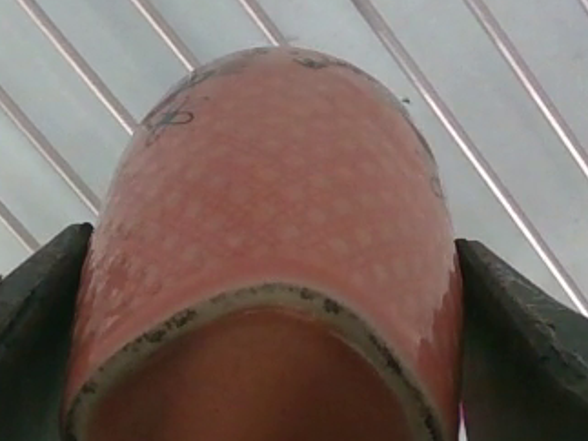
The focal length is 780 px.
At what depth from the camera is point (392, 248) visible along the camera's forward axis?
0.108 m

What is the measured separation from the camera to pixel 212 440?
10.6 cm

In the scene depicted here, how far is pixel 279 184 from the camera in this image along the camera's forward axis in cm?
10.7

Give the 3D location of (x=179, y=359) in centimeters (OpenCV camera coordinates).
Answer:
(-1.4, 1.7, 9.9)

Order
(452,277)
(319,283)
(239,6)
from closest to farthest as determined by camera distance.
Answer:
(319,283), (452,277), (239,6)

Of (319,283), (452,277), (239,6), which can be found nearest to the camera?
(319,283)

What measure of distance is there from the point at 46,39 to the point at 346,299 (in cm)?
19.1

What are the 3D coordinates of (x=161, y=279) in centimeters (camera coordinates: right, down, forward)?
(-1.7, 0.7, 9.9)

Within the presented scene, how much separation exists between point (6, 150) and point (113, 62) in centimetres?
5.0

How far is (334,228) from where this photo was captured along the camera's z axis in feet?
0.341

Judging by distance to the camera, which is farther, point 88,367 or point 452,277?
point 452,277

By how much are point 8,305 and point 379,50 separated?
171 mm

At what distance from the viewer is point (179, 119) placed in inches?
4.93

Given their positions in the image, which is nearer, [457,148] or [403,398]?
[403,398]

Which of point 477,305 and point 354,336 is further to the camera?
point 477,305

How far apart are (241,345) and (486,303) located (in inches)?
1.56

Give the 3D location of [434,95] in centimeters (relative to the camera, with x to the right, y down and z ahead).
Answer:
(4.6, -4.1, 25.4)

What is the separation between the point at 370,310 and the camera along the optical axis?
3.88 inches

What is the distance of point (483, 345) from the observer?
0.121 m

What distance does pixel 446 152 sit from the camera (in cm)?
26.2

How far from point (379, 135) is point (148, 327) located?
49 mm

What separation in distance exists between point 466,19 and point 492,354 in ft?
0.510

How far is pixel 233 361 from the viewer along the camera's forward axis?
10.0 cm
